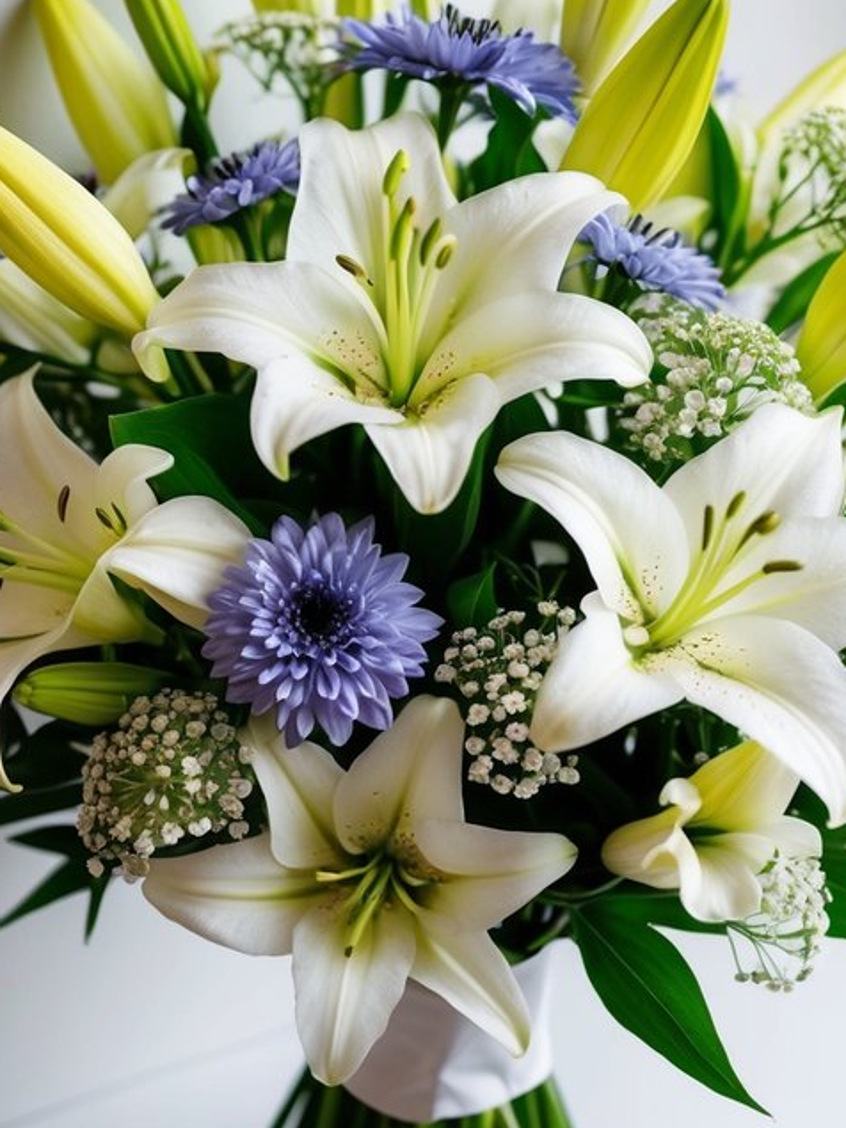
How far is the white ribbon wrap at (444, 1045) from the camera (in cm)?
72.4
